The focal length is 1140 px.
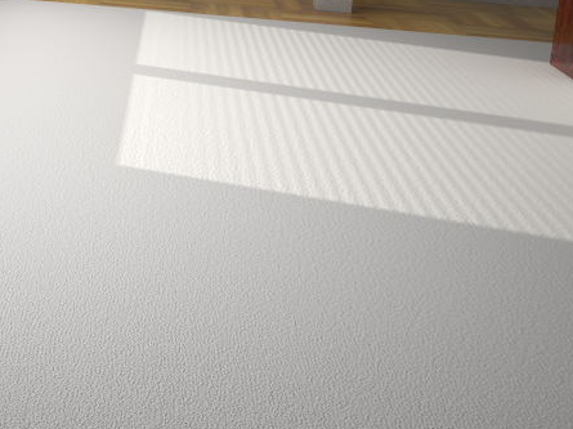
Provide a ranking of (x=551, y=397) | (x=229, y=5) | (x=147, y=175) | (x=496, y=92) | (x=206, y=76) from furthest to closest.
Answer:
1. (x=229, y=5)
2. (x=496, y=92)
3. (x=206, y=76)
4. (x=147, y=175)
5. (x=551, y=397)

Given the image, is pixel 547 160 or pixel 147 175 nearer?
pixel 147 175

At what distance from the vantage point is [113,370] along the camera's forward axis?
2.17m

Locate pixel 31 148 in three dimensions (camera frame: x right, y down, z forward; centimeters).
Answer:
(-77, -19, 340)

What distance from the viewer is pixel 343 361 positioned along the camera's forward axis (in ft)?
7.66

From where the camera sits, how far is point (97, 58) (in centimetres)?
468

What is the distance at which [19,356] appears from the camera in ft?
7.13

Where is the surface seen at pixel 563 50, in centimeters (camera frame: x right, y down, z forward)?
(129, -77, 543)

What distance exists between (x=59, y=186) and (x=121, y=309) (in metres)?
0.79

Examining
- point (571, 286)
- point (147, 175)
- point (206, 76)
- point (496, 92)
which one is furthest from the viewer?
point (496, 92)

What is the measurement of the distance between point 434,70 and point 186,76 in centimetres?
125

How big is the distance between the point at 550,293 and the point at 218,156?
1153 mm

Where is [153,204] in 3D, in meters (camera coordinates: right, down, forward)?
(-0.35, -0.03, 3.06)

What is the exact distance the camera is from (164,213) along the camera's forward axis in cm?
300

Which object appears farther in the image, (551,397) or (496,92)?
(496,92)

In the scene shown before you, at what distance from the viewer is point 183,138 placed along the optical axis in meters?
3.69

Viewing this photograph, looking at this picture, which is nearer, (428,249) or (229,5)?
(428,249)

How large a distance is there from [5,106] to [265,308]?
1677 millimetres

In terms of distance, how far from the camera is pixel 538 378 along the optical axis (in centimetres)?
238

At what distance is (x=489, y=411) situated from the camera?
7.29 ft

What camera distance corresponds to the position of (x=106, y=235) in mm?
2807

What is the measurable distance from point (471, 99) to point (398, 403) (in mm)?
2665
